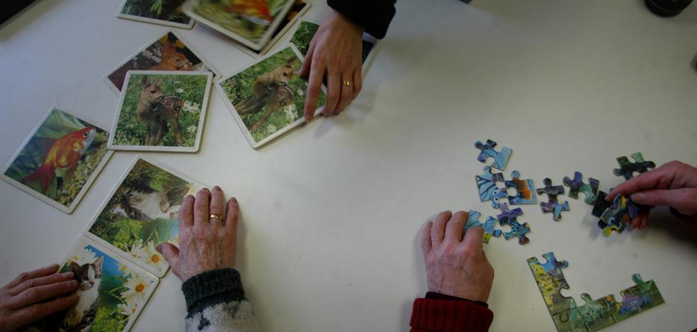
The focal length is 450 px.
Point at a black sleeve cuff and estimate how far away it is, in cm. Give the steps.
Location: (212, 289)
Edges: (184, 297), (241, 281)
Size in pixels = √((241 - 184)² + (297 - 281)²) = 59 px
Actual size ≈ 7.5 cm
Depth = focal length · actual size / size in pixels = 450 · 7.5 / 59 = 57.2 cm
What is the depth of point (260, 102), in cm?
69.9
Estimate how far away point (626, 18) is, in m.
0.78
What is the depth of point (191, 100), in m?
0.70
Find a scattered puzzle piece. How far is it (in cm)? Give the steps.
Location: (632, 166)
Edges: (612, 170), (652, 162)
Size in pixels = √((652 - 612)² + (170 - 162)²) = 41 px
Actual size ≈ 6.1 cm
Depth = focal length · actual size / size in pixels = 450 · 6.1 / 41 = 67.0 cm
